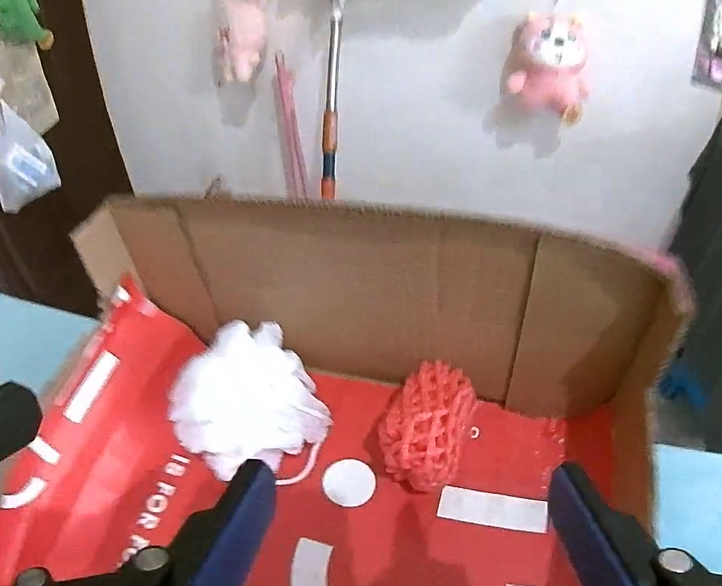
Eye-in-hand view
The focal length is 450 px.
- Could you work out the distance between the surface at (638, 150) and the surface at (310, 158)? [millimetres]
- 875 mm.
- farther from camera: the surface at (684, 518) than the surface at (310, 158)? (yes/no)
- No.
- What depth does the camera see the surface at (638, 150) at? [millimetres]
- 901 mm.
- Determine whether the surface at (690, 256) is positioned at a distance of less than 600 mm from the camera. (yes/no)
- No.
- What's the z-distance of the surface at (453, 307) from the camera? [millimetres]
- 244 mm.
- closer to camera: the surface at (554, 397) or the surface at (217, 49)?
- The surface at (554, 397).
